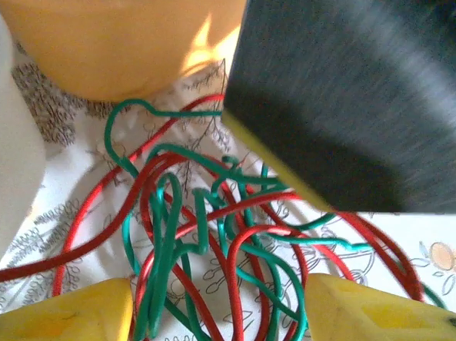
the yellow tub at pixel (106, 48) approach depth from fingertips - 56 mm
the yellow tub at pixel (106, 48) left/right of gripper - Left
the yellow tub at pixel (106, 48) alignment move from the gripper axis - 43 mm left / 68 mm up
